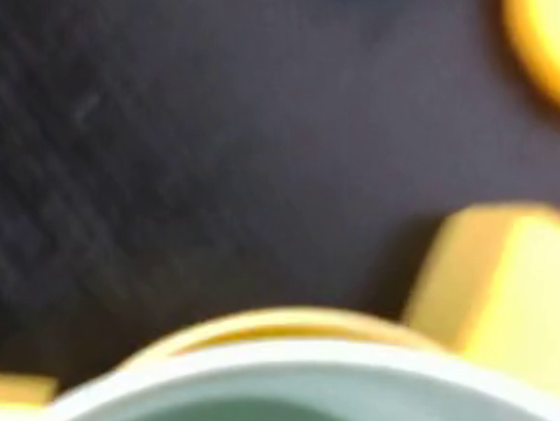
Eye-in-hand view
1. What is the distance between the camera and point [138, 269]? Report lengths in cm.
about 23.9 cm
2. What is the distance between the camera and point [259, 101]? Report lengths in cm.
about 24.4 cm
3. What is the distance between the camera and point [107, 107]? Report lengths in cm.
about 23.9 cm
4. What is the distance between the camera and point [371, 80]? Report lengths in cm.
about 24.9 cm
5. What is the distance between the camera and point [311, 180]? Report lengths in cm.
about 24.6 cm
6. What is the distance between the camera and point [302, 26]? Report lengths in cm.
about 24.6 cm
